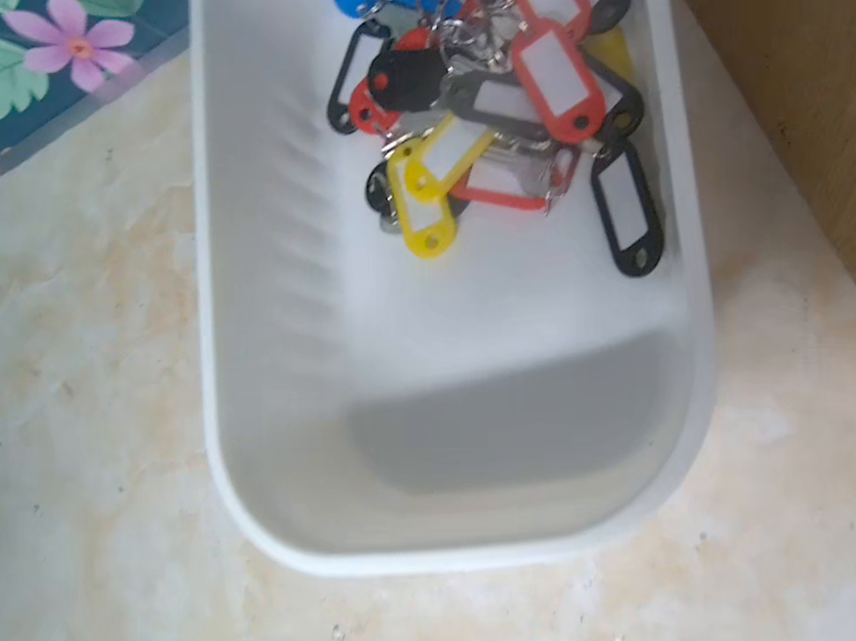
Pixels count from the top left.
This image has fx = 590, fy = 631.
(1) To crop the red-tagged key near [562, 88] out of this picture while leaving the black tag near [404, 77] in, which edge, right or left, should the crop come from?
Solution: right
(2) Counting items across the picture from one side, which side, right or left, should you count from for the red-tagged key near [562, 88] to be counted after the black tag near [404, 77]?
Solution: left
